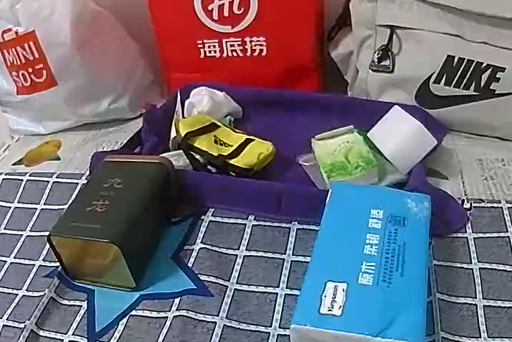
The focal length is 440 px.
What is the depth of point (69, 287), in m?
0.384
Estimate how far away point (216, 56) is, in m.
0.570
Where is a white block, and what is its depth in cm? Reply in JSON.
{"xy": [400, 137], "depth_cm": 42.4}
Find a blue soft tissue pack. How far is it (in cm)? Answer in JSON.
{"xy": [368, 281], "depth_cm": 29.1}
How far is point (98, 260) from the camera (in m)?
0.358
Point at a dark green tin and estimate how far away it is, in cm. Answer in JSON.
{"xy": [112, 223], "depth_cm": 34.9}
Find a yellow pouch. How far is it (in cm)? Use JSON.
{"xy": [224, 149], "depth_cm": 46.9}
